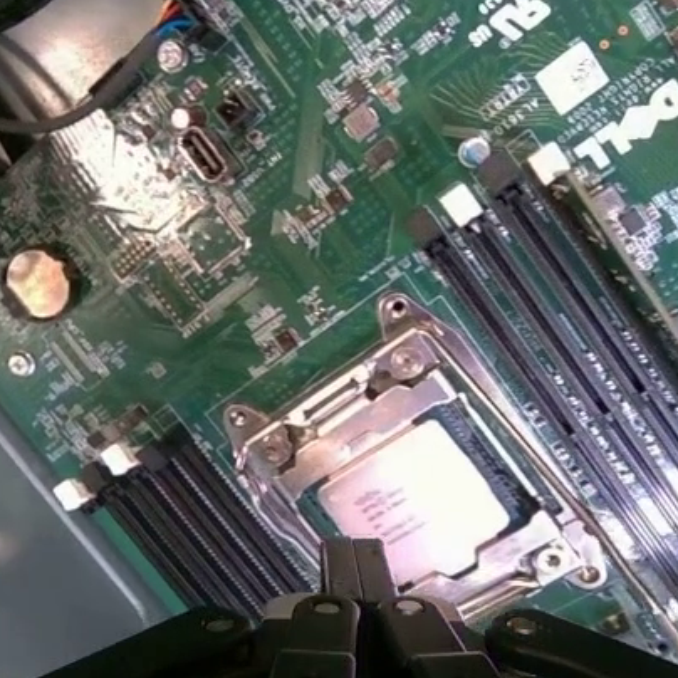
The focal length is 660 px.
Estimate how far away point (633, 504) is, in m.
0.180
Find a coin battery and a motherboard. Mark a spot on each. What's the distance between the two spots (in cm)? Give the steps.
Coin battery: pixel (39, 281), depth ≈ 19.0 cm
Motherboard: pixel (321, 197), depth ≈ 17.5 cm
Difference in the image plane ≈ 8.4 cm
Depth difference = 19.0 - 17.5 = 1.5 cm
Total distance = sqrt(difference in the image plane^2 + depth difference^2) = sqrt(8.4^2 + 1.5^2) = 8.5 cm
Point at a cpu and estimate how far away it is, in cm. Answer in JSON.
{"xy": [413, 495], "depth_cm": 18.4}
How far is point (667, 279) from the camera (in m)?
0.165
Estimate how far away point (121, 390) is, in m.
0.201
